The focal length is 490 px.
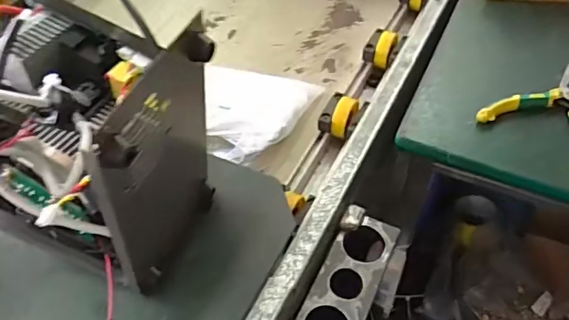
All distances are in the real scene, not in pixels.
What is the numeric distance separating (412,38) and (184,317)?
418 millimetres

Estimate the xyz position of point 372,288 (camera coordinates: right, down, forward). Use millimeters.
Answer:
(79, 115, 436)

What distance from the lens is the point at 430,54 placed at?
582 mm

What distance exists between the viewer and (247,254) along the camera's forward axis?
0.424m

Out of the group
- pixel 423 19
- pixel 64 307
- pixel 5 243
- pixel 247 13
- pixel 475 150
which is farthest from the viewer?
pixel 247 13

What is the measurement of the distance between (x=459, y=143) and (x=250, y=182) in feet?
0.706

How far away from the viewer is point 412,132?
50.5cm

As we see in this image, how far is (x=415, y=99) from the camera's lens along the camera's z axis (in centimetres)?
54.0

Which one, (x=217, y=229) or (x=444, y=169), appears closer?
(x=217, y=229)

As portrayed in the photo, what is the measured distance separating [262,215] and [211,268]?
0.065 m

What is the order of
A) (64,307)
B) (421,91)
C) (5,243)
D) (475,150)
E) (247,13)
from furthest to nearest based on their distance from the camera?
(247,13), (421,91), (475,150), (5,243), (64,307)

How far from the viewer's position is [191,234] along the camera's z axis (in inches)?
17.23

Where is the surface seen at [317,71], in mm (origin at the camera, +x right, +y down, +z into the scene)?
(46, -124, 693)

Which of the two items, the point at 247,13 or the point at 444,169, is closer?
the point at 444,169

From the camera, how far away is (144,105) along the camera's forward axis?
0.920 feet

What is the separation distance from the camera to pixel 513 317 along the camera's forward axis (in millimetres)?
825

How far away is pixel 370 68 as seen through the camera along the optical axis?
643 millimetres

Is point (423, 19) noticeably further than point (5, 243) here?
Yes

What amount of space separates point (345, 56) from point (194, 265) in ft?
1.318

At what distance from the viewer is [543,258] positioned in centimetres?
96.7

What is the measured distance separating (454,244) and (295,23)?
0.466 meters

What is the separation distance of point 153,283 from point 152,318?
2.7 centimetres

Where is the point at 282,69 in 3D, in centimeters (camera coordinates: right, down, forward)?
(-0.2, -12.7, 70.3)
